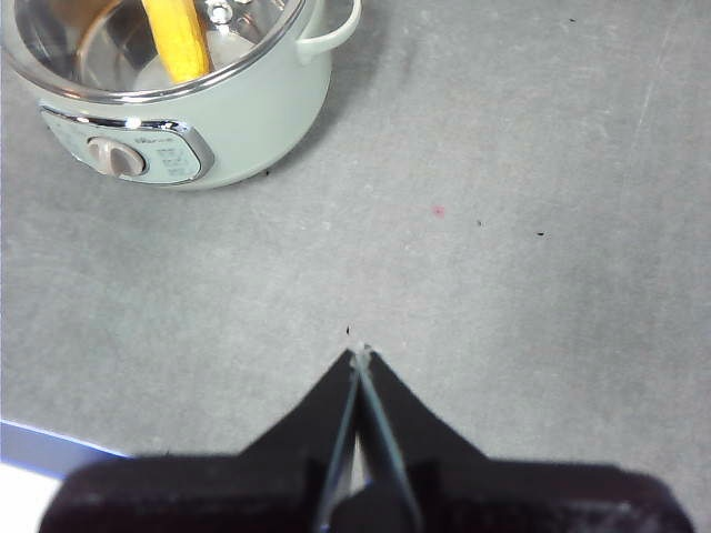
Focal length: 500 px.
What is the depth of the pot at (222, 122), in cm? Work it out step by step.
True size: about 21.4 cm
Edges: (33, 94), (326, 94)
Size in the image = 326 - 33 = 293 px
Distance = focal length * true size / size in the image = 500 * 21.4 / 293 = 36.5 cm
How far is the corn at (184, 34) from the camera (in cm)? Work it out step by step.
True size: about 4.1 cm
Edges: (154, 44), (202, 29)
Size in the image = sqrt((202 - 154)^2 + (44 - 29)^2) = 50 px
Distance = focal length * true size / size in the image = 500 * 4.1 / 50 = 41.0 cm
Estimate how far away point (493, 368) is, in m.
0.39
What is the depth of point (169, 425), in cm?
38.1
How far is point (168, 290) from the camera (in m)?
0.42
